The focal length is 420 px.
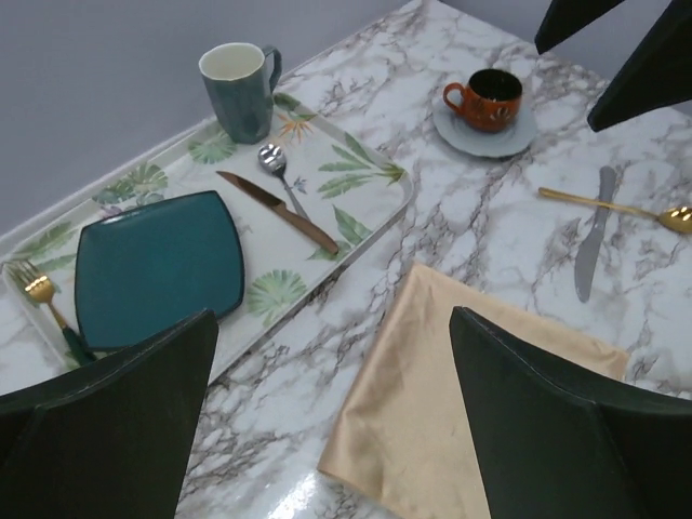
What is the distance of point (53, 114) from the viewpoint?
48.5 cm

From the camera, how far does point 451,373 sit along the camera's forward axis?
0.442m

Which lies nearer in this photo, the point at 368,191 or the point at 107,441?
the point at 107,441

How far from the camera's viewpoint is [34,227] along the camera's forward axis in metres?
0.546

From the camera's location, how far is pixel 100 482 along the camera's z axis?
0.265 ft

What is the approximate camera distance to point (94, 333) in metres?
0.438

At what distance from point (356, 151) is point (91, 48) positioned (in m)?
0.338

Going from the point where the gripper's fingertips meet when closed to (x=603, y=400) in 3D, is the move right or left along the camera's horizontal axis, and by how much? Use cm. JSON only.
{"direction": "right", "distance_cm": 4.7}

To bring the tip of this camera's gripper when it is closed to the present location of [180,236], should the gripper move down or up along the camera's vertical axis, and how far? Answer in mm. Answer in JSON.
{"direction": "up", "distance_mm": 52}

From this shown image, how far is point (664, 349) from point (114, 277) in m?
0.612

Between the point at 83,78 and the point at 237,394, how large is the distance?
15.80 inches

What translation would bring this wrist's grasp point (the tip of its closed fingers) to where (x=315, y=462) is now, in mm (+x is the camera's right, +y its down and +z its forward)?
(-26, 169, 251)

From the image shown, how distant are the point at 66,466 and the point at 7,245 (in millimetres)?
600

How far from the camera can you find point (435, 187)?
57.2cm

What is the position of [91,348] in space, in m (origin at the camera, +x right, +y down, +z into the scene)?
(-0.265, 0.086, 0.431)

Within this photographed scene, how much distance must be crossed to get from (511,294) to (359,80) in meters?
0.427

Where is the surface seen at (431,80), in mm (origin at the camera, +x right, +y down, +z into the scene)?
(136, -300, 687)

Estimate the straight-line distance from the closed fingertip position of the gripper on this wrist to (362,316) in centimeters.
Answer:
33.1

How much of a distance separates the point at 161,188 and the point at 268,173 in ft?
0.476

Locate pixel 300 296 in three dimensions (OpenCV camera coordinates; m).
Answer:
(-0.055, 0.036, 0.480)

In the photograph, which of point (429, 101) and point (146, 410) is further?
point (429, 101)

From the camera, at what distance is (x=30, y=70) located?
0.443 meters

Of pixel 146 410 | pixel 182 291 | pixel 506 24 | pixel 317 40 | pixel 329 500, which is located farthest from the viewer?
pixel 506 24

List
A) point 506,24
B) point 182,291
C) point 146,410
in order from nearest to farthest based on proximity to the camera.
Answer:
point 146,410 → point 182,291 → point 506,24

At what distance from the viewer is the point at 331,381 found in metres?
0.440

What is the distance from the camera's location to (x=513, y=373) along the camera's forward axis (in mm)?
88
